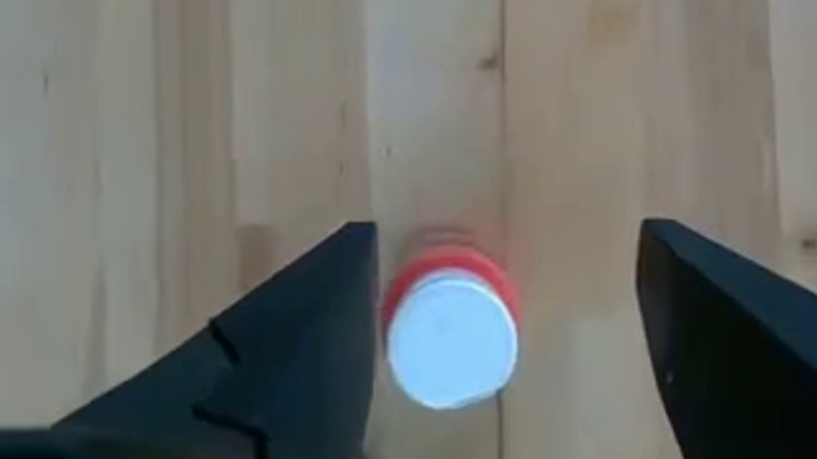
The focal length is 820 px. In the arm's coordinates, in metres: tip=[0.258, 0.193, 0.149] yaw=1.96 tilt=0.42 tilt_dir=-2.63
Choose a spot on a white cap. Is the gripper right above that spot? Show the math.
White cap: pixel (450, 331)
Where the gripper would land: (509, 206)
Offset right in the image ~ -0.014 m
Offset up in the image ~ -0.021 m
Image right, in the arm's axes = (cos(yaw), sin(yaw)) = (cos(1.96), sin(1.96)) = (-0.379, 0.925)
Image up, in the arm's axes = (-sin(yaw), cos(yaw)) = (-0.925, -0.379)
Move = offset right * image right + offset up * image up = -0.014 * (-0.379, 0.925) + (-0.021) * (-0.925, -0.379) = (0.025, -0.005) m
New position = tip + move = (0.258, 0.193) + (0.025, -0.005) = (0.283, 0.188) m
Length of the move = sqrt(0.025**2 + (-0.005)**2) = 0.025 m
Lined up (within 0.02 m)? 0.025 >= 0.02, so no
